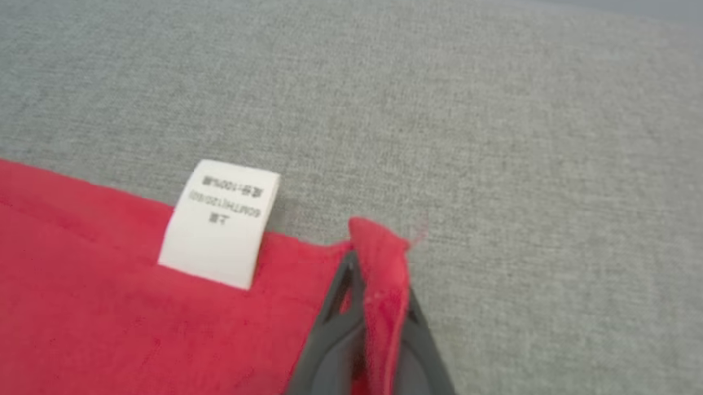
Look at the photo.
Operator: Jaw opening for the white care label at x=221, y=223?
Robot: 2.4 centimeters.
